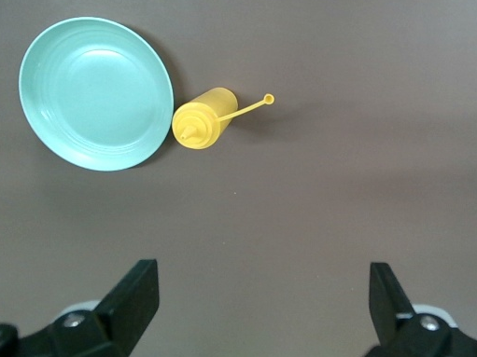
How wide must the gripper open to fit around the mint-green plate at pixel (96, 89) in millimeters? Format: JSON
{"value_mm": 196}
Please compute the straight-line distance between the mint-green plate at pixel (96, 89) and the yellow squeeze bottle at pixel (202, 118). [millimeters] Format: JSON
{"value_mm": 225}
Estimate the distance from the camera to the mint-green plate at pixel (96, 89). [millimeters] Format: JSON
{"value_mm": 479}
